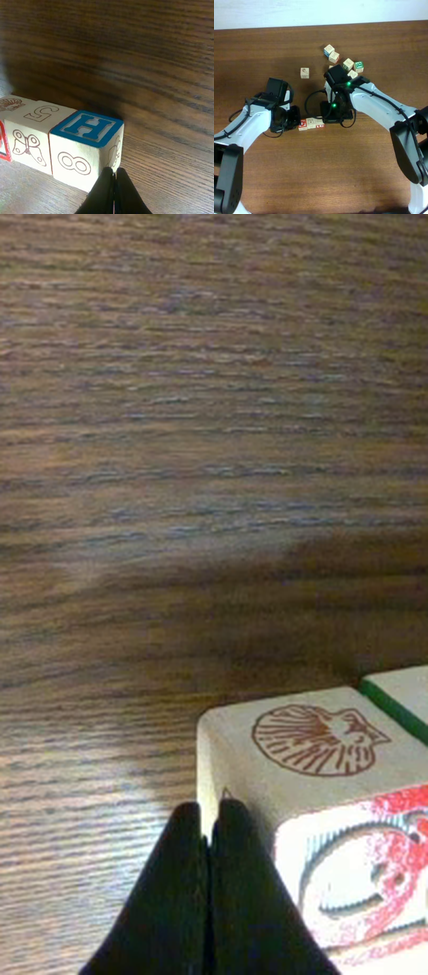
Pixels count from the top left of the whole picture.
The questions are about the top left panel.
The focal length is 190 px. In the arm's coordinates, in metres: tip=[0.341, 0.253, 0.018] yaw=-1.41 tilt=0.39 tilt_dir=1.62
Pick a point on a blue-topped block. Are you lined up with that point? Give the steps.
Blue-topped block: at (86, 138)
Spot straight below the gripper: (129, 149)
Gap right in the picture: about -0.014 m
Gap up in the picture: about 0.019 m
Picture right, in the arm's axes = (cos(yaw), sin(yaw)) = (cos(-1.41), sin(-1.41)) = (0.160, -0.987)
Picture up, in the arm's axes = (-sin(yaw), cos(yaw)) = (0.987, 0.160)
Move = gap right * picture right + gap up * picture up = -0.014 * (0.160, -0.987) + 0.019 * (0.987, 0.160) = (0.017, 0.017) m
New position = tip + move = (0.341, 0.253) + (0.017, 0.017) = (0.358, 0.270) m
Length of the move = sqrt(0.017^2 + 0.017^2) = 0.024 m
Lined up (within 0.02 m)? 0.024 >= 0.02, so no
